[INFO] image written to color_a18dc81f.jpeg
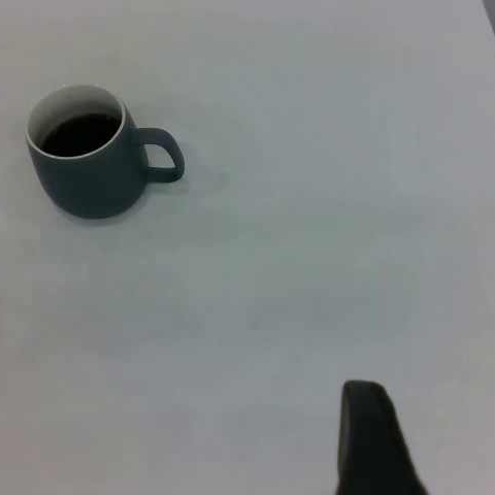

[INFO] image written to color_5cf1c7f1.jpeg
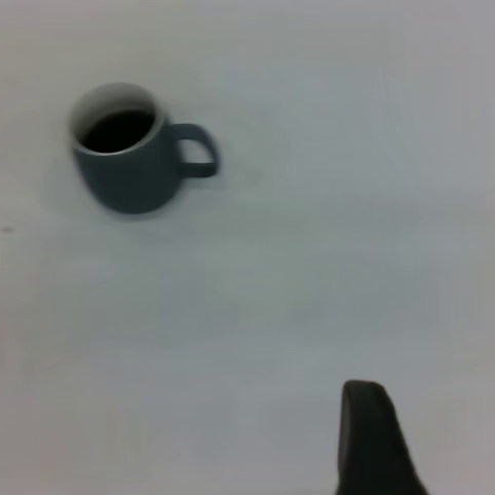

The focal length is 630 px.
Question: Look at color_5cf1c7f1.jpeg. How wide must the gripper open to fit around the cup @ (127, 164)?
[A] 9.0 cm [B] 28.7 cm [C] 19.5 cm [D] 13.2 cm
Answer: [A] 9.0 cm

